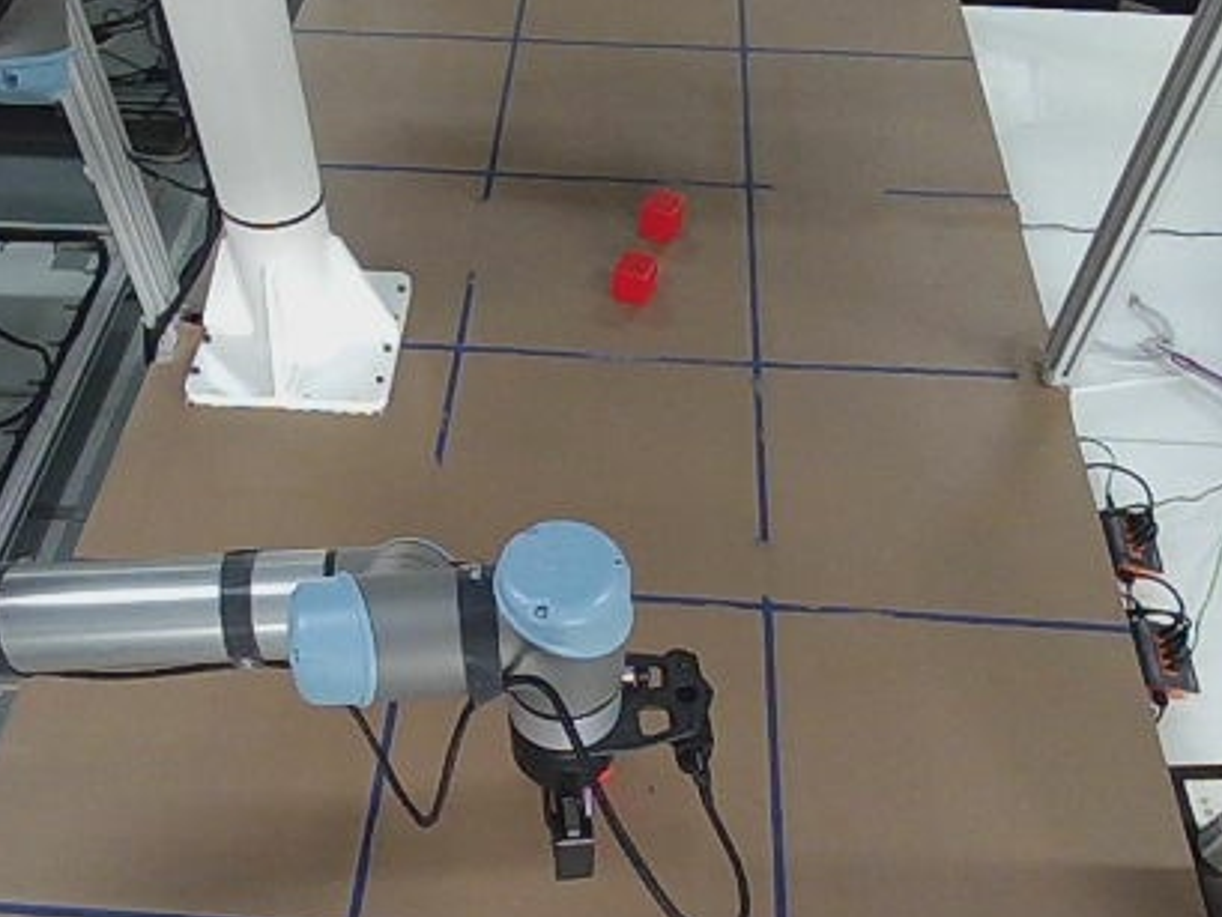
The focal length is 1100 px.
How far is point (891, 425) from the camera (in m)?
1.403
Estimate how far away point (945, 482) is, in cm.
135.1
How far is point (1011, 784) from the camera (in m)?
1.112
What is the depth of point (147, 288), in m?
1.398
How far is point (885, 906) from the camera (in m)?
1.040
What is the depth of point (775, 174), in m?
1.719
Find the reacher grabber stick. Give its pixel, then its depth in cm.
(1166, 344), 164.8 cm
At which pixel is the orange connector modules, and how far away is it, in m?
(1160, 637), 1.293 m
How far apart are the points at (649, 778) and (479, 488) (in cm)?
43.5
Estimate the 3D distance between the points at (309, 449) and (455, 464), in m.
0.187
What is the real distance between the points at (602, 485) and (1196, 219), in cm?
122.7
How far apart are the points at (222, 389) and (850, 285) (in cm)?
87.6
